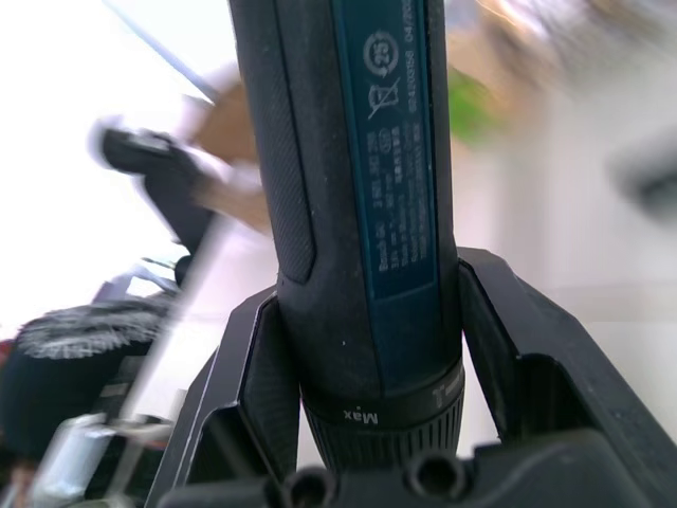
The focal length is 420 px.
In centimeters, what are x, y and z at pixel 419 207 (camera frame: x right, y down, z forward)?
(1.2, -0.8, 6.5)

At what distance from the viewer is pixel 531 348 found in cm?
6.0

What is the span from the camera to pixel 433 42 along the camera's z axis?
6.0 centimetres

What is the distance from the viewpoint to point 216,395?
0.202 feet

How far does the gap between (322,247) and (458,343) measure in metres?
0.04

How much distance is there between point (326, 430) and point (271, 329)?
0.03 metres

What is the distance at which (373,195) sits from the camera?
6.2 cm

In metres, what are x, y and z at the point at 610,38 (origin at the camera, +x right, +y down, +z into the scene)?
(0.235, -0.190, 0.350)

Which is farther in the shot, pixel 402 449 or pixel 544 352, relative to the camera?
pixel 402 449

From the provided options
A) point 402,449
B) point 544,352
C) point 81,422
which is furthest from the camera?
point 81,422

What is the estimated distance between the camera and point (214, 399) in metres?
0.06

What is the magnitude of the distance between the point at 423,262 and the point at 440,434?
3.9 centimetres

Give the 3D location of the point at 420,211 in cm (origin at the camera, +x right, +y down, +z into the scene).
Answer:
(1.3, -0.7, 6.5)

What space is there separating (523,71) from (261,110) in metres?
0.41

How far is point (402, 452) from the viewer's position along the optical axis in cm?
8.1

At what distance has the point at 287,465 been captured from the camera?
0.07 m

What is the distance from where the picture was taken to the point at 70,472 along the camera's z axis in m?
0.26

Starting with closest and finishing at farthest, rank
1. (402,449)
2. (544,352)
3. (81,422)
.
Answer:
(544,352)
(402,449)
(81,422)

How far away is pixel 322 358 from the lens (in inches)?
3.04

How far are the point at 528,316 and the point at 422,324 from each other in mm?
18

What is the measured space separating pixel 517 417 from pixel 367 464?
1.37 inches

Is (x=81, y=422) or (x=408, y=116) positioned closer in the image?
(x=408, y=116)

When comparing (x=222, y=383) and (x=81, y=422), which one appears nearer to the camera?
(x=222, y=383)
